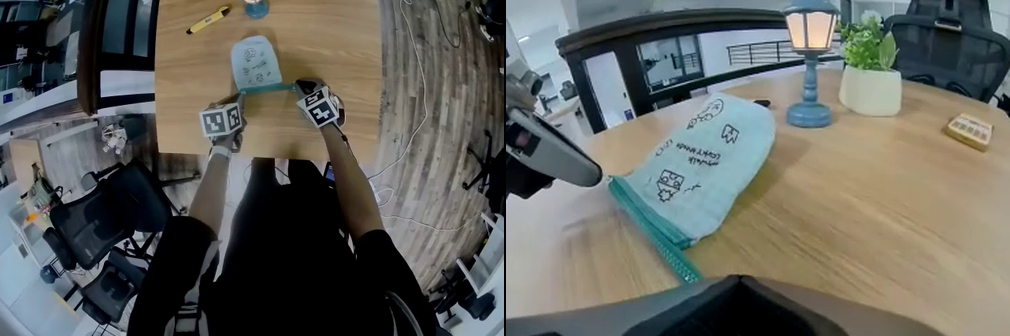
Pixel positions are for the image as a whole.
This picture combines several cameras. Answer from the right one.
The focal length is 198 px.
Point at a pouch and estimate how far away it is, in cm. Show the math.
Pixel: (697, 157)
Opposite edges: (649, 233), (775, 130)
Span in the image = sqrt((775 - 649)**2 + (233 - 130)**2) = 163 px
True span ~ 14.3 cm
Distance from the camera = focal length * true span / span in the image = 198 * 14.3 / 163 = 17.4 cm
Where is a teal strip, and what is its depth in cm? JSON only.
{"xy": [650, 228], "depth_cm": 14.3}
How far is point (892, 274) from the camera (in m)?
0.098
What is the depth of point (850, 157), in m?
0.206
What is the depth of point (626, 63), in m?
0.470
